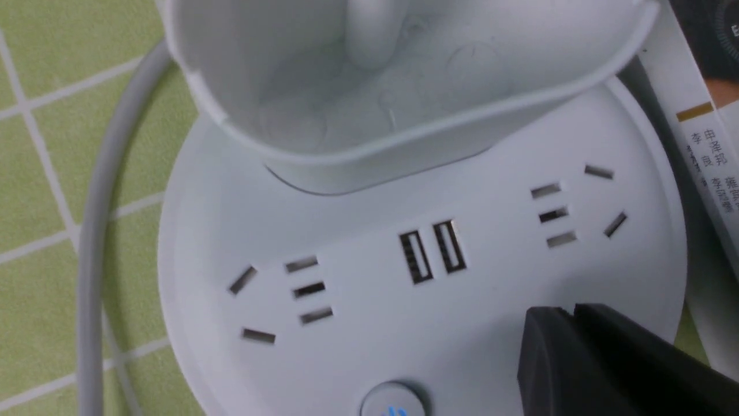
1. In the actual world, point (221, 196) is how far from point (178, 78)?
about 1.9 inches
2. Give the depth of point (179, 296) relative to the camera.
about 4.9 inches
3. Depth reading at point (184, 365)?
about 4.9 inches
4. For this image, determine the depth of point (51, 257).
about 5.8 inches
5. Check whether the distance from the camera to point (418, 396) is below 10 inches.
yes
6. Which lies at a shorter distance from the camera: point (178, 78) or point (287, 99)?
point (287, 99)
